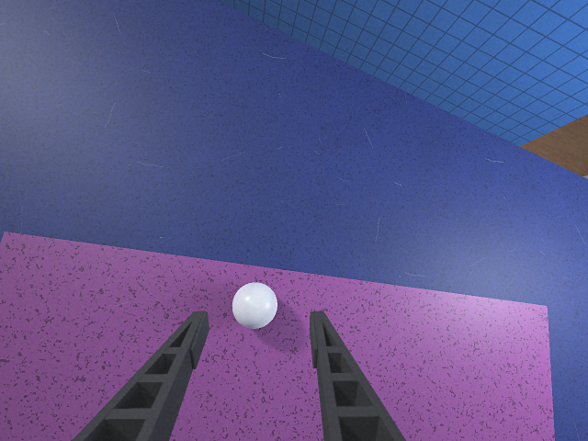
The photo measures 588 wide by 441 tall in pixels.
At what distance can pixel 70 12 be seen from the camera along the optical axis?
0.334 metres

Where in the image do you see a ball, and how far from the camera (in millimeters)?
[254,305], 269 millimeters

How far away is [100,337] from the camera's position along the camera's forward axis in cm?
28.0

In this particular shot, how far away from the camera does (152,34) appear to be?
34.7cm

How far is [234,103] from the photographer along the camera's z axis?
0.350 m

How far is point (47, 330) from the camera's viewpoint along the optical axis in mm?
273

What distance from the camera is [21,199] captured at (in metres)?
0.290

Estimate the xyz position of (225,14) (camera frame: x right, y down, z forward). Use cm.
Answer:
(-8.4, -25.2, 37.0)

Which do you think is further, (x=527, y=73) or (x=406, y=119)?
(x=527, y=73)

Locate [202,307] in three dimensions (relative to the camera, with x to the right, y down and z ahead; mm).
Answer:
(-91, 86, 301)

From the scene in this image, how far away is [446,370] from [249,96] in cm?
38.2

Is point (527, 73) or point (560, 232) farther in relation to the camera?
point (527, 73)

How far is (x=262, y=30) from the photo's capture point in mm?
375

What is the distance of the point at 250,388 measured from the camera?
29.5 centimetres

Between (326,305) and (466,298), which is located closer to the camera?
(326,305)

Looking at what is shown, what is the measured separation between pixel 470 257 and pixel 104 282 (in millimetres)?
404

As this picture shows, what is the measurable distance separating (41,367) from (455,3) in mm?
681

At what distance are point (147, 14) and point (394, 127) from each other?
0.323 metres
